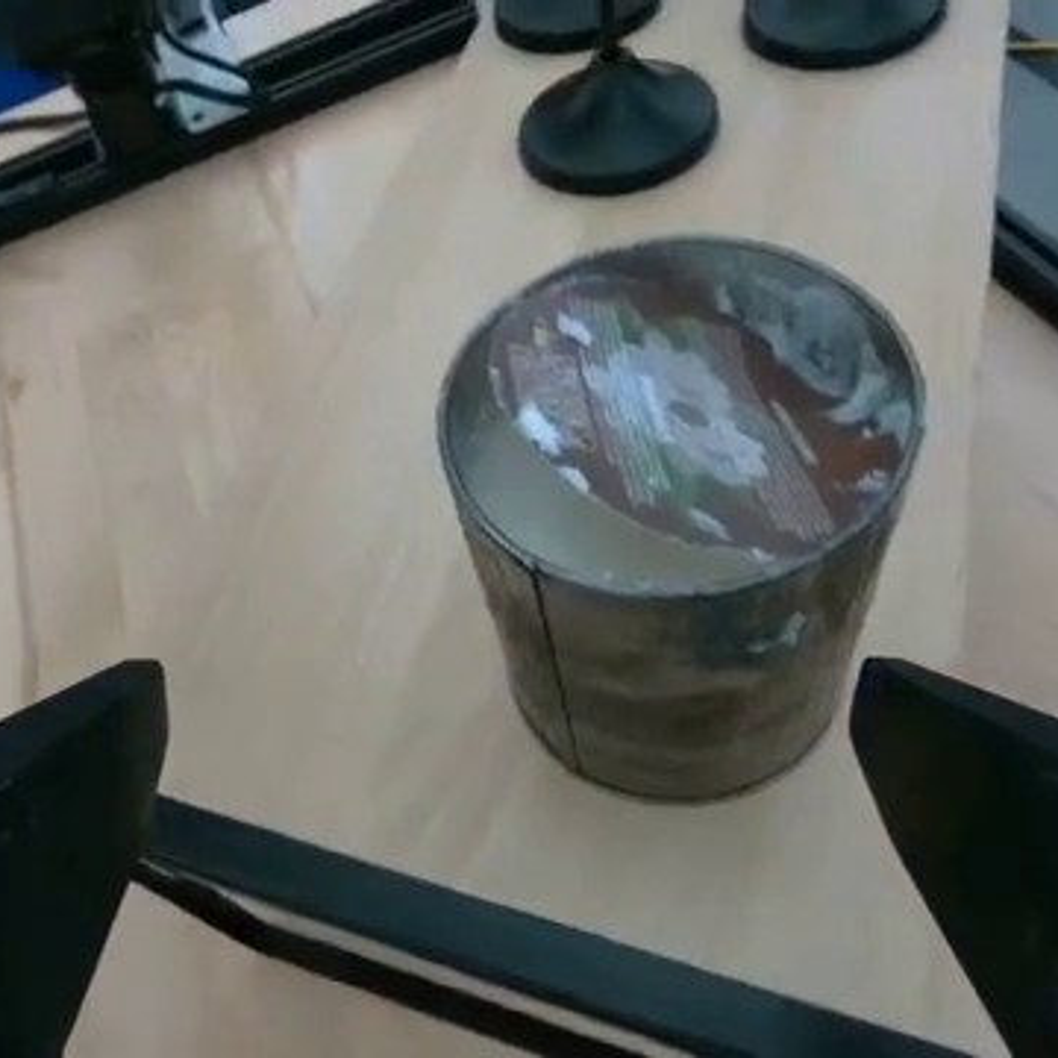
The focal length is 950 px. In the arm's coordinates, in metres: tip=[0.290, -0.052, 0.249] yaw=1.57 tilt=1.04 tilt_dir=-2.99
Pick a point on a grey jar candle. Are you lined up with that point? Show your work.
Grey jar candle: at (692, 504)
Spot straight below the gripper: (600, 941)
Gap right in the picture ≈ 0.027 m
Gap up in the picture ≈ 0.037 m
Picture right, in the arm's axes = (cos(yaw), sin(yaw)) = (cos(1.57), sin(1.57)) = (0.001, 1.000)
Picture up, in the arm's axes = (-sin(yaw), cos(yaw)) = (-1.000, 0.001)
Move = gap right * picture right + gap up * picture up = 0.027 * (0.001, 1.000) + 0.037 * (-1.000, 0.001) = (-0.037, 0.027) m
Target = tip + move = (0.290, -0.052) + (-0.037, 0.027) = (0.253, -0.025) m
Length of the move = sqrt((-0.037)^2 + 0.027^2) = 0.046 m
Lined up (within 0.02 m)? 0.046 >= 0.02, so no
